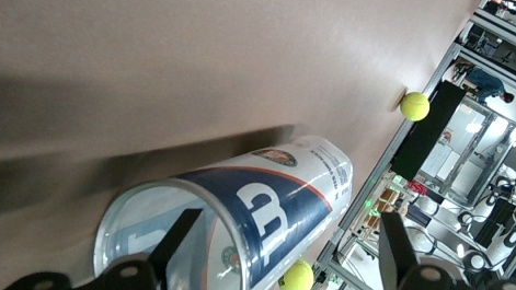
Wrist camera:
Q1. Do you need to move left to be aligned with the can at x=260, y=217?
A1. yes

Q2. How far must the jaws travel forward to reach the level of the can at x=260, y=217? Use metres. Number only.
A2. 0.031

